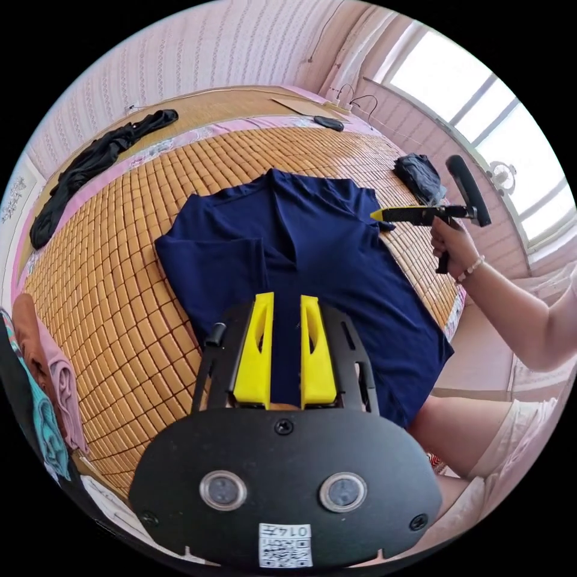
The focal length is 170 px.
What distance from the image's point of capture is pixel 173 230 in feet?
0.817

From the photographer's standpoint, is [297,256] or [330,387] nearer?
[330,387]

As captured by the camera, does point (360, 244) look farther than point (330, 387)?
Yes

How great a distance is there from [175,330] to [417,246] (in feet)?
2.105

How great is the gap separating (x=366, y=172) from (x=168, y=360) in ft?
2.500

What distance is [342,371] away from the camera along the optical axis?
69 mm

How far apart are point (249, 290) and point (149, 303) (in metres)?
0.173

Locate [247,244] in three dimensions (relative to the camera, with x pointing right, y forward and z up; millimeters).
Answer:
(-74, 285, 87)

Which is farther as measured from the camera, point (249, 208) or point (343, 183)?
point (343, 183)

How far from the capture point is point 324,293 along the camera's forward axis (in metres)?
0.297

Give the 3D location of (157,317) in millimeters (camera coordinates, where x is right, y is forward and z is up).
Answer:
(-212, 220, -37)

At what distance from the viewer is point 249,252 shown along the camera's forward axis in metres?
0.283

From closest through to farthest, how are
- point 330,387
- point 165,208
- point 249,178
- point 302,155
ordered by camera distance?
point 330,387 < point 165,208 < point 249,178 < point 302,155

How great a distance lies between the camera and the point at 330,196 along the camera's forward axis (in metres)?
0.371

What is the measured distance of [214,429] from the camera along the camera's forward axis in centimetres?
4.2

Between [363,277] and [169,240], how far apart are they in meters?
0.372

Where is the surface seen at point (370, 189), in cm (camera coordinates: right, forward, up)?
(24.7, 42.4, 31.7)

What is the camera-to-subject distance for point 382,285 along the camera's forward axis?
33.8 centimetres

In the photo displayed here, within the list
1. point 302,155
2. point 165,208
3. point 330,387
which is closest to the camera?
point 330,387

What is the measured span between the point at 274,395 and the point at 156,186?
521mm

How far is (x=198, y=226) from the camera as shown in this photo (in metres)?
0.264

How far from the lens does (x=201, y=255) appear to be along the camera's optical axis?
0.846 ft

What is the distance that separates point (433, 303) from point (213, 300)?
54.1cm
